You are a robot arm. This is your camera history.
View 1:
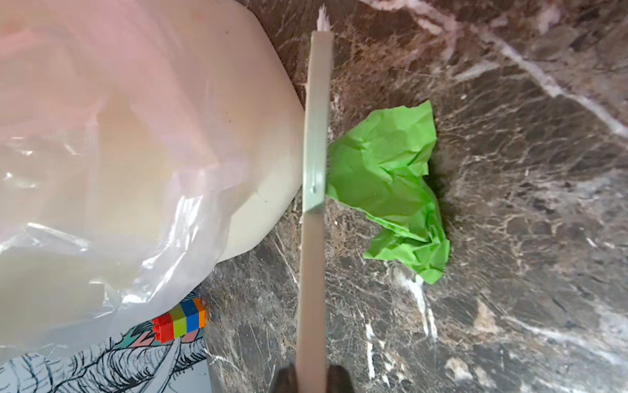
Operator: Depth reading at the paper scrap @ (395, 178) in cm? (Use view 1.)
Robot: 18.8 centimeters
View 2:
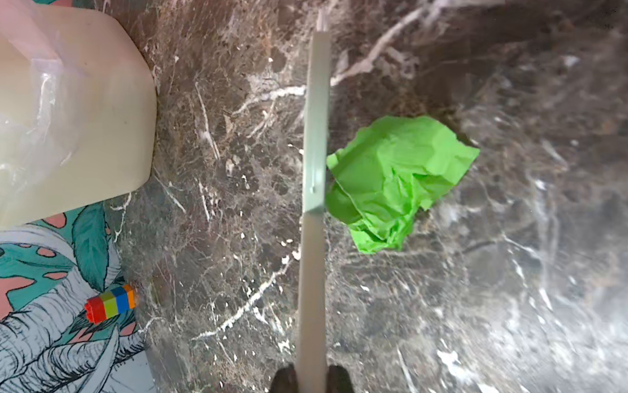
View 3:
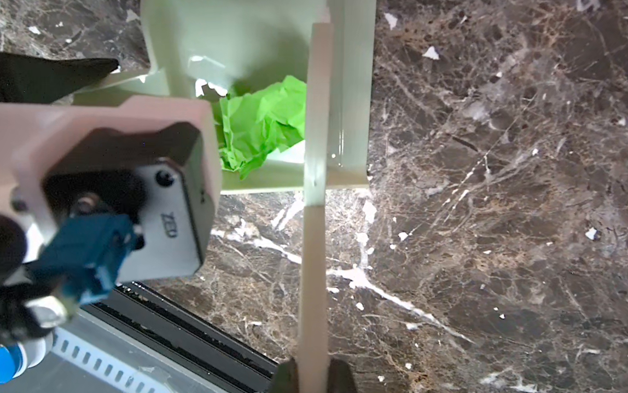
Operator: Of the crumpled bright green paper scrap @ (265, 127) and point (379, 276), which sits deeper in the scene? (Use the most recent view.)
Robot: Point (379, 276)
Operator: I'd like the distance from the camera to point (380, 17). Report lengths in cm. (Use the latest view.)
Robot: 19.6 centimeters
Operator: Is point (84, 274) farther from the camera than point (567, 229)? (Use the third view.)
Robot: No
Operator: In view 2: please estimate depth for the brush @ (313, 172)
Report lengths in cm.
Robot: 12.0 centimeters
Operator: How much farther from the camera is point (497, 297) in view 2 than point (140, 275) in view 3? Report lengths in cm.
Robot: 8.1 centimeters
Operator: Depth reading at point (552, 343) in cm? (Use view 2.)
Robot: 16.2 centimeters
